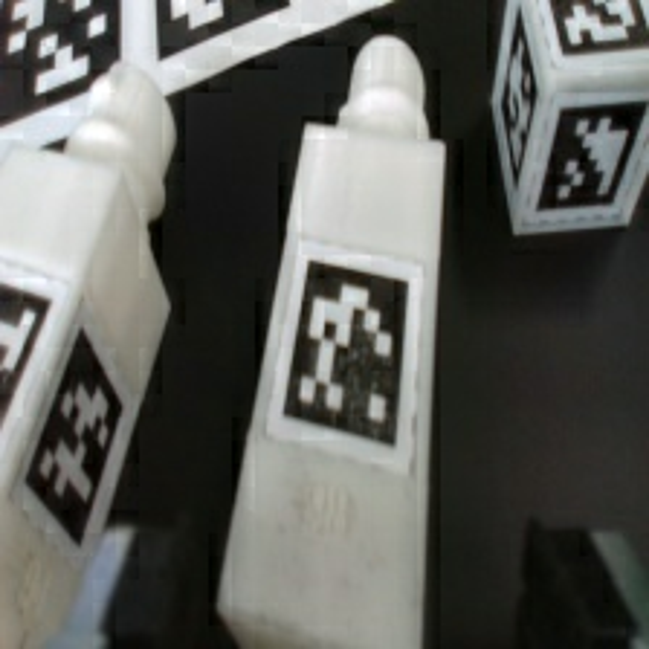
Depth comparison of the spot at (x=250, y=210) and the spot at (x=247, y=407): the farther is the spot at (x=250, y=210).
The distance between the lens and the spot at (x=143, y=418) is 12 centimetres.
Looking at the spot at (x=59, y=44) and the spot at (x=42, y=354), what sits nearer the lens is the spot at (x=42, y=354).
Looking through the camera, the spot at (x=563, y=91) is about 10 centimetres away.
In this image, the depth of the spot at (x=404, y=502) is roughly 7 centimetres.
